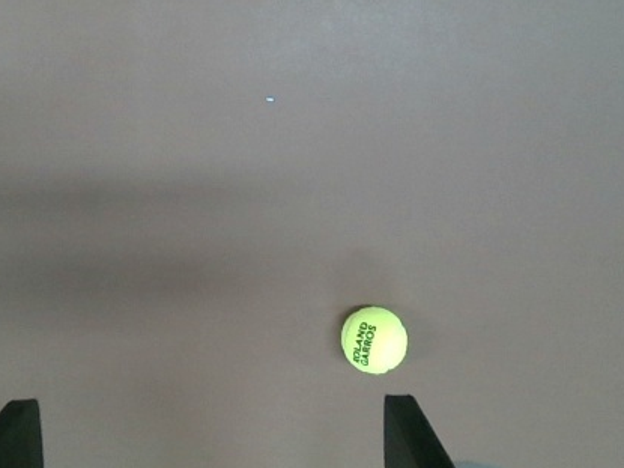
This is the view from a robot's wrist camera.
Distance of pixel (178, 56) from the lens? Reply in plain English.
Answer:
57.9 centimeters.
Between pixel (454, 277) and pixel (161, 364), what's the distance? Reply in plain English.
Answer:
Around 34.2 centimeters, point to point.
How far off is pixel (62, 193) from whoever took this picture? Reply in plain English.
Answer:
About 60.4 centimeters.
